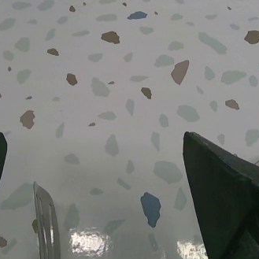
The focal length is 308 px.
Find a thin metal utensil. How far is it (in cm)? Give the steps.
Pixel: (45, 229)
Edge pixels: (35, 231), (57, 227)
Apparent size = sqrt((57 - 35)^2 + (231 - 227)^2) = 22 px
Physical size ≈ 1.5 cm
Depth = focal length * physical size / apparent size = 308 * 1.5 / 22 = 21.0 cm
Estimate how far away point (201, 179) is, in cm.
12.4
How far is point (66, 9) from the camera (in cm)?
31.7
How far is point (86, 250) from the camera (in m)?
0.19
